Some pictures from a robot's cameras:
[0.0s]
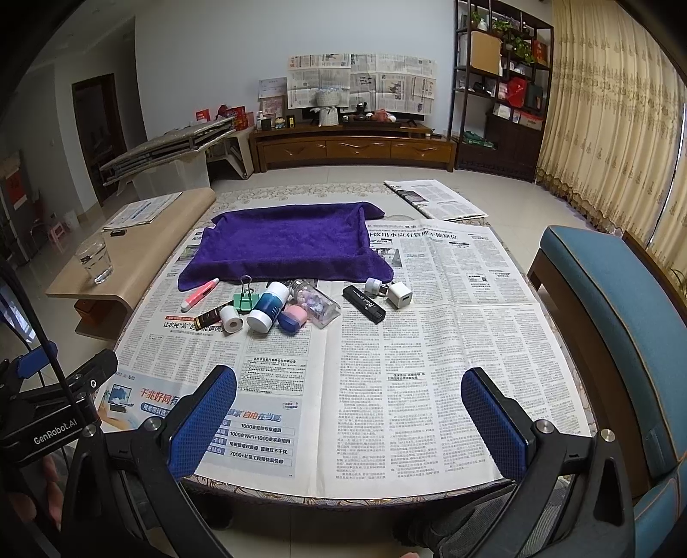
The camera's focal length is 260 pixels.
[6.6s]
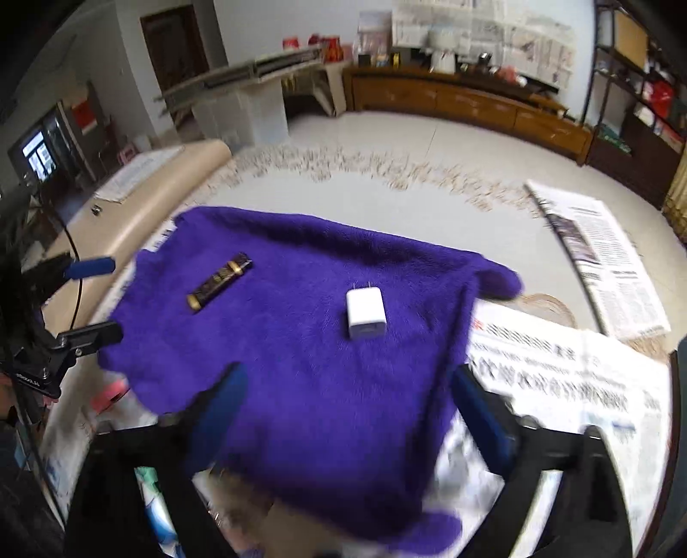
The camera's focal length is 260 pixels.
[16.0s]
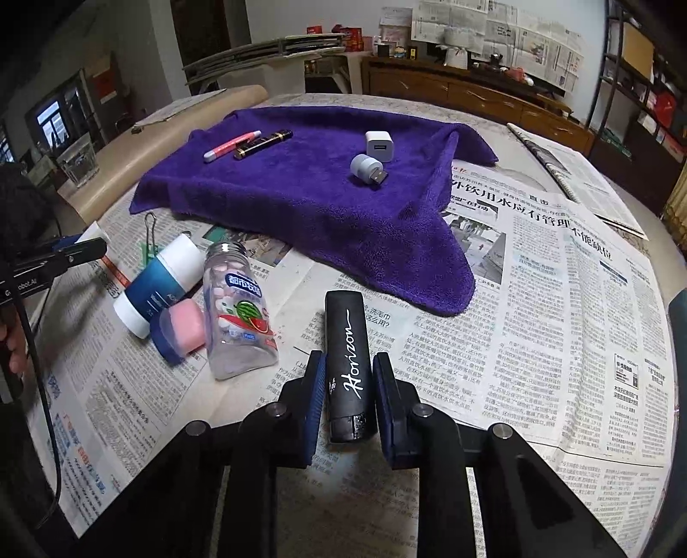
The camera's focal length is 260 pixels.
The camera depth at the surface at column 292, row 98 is 0.465 meters.
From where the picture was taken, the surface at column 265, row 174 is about 0.247 meters away.
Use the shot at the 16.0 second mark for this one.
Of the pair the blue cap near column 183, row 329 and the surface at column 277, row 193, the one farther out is the surface at column 277, row 193.
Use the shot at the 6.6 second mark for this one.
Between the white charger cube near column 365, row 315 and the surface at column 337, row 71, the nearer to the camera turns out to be the white charger cube near column 365, row 315.
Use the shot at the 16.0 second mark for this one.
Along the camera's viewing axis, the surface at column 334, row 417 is 0.104 meters out.
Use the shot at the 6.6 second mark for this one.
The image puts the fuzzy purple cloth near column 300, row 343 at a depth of 0.203 meters.
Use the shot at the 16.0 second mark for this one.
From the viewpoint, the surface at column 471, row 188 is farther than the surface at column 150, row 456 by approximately 0.126 meters.
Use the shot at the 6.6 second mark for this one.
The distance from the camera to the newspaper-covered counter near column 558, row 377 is 0.163 meters.
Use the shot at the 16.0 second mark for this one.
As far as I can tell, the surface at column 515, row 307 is 0.152 meters from the camera.
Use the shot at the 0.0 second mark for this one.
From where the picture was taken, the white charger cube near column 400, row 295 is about 0.384 meters away.
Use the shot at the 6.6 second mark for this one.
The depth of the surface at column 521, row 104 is 1.117 meters.
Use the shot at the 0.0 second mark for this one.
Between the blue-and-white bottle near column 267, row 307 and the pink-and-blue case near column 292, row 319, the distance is 0.039 meters.
